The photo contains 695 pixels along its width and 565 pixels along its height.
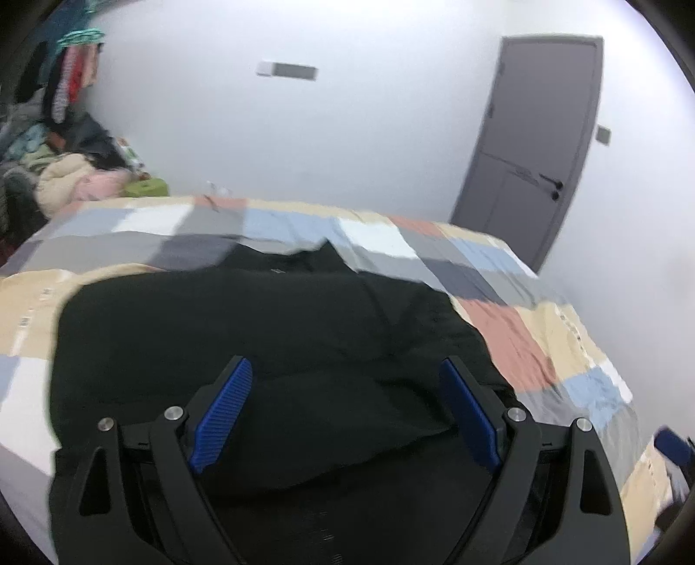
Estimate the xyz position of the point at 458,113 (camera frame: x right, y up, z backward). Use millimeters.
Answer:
(763, 1166, -1397)

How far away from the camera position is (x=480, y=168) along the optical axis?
5.073ft

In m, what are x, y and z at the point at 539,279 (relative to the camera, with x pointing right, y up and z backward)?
(0.609, 0.024, -0.678)

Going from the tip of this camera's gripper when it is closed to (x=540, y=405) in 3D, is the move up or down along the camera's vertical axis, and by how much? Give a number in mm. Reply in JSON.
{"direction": "down", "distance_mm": 144}

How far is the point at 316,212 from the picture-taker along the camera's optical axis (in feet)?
2.27

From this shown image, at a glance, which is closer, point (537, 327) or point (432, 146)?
point (537, 327)

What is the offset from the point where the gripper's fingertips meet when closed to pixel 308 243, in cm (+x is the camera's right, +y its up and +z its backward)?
(-7.6, 12.7, -41.7)

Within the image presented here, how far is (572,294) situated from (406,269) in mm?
1041

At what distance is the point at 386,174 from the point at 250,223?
1.28 m

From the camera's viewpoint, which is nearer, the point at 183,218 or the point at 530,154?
the point at 183,218

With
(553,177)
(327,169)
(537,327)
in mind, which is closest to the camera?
(537,327)

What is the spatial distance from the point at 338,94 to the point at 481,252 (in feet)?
3.95

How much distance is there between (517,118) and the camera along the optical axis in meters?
1.14

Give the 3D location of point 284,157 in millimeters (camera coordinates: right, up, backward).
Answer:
(-355, 759, -1400)

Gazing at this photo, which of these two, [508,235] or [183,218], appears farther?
[508,235]

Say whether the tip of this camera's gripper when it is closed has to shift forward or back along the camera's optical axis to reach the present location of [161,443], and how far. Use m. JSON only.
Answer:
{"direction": "back", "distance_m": 0.078}

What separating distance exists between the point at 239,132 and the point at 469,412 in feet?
5.30

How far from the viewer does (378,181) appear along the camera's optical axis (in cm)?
161.8

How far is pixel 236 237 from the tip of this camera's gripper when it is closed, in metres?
0.46

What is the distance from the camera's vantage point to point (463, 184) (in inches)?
68.16

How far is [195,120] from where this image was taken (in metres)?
1.12

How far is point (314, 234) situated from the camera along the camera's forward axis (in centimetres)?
58.5

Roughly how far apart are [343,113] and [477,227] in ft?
3.70

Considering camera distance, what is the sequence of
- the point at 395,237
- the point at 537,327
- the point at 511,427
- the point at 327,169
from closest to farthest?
the point at 511,427 → the point at 537,327 → the point at 395,237 → the point at 327,169

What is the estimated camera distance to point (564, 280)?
0.99 meters

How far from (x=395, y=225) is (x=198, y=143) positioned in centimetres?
127.1

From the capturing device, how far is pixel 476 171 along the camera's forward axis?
1.59 meters
